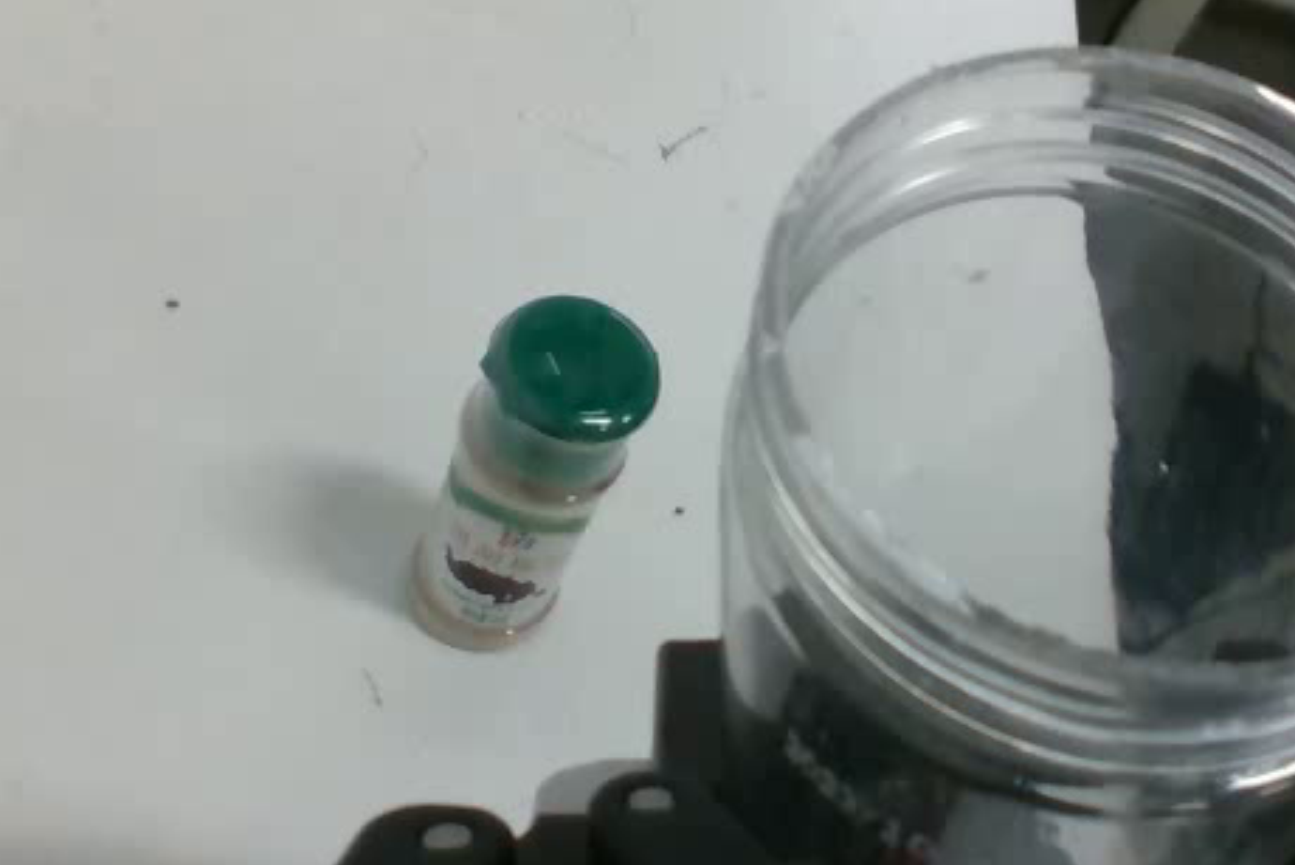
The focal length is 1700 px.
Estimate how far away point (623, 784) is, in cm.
14.9
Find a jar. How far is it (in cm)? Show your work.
Pixel: (570, 384)
Endpoints: (459, 440), (595, 508)
Apparent size = sqrt((595 - 459)^2 + (508 - 440)^2) = 152 px
Actual size ≈ 3.4 cm
Depth = focal length * actual size / apparent size = 1700 * 3.4 / 152 = 38.0 cm
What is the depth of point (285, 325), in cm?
46.2
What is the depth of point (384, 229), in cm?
48.8
